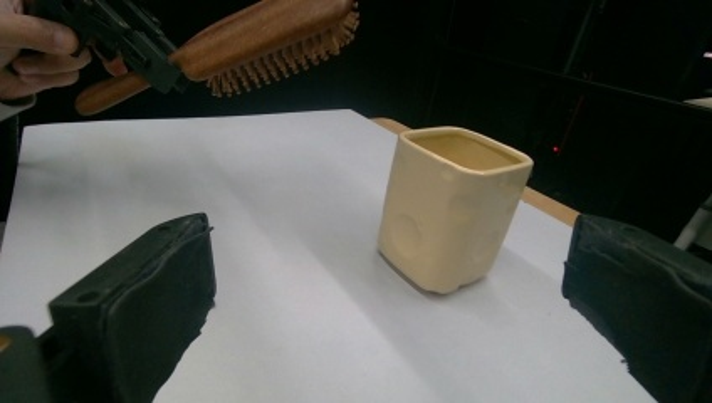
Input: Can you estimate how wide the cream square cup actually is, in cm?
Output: I'd put it at 9.6 cm.
